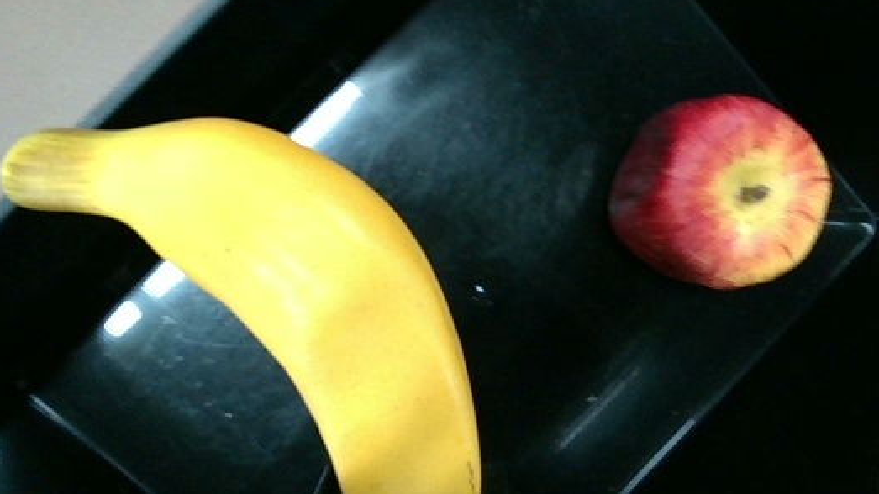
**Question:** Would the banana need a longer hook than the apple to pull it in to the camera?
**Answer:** no

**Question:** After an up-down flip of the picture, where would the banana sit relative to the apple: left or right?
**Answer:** left

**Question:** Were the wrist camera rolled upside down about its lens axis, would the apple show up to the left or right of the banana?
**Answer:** left

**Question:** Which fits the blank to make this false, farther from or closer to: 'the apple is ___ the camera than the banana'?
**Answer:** closer to

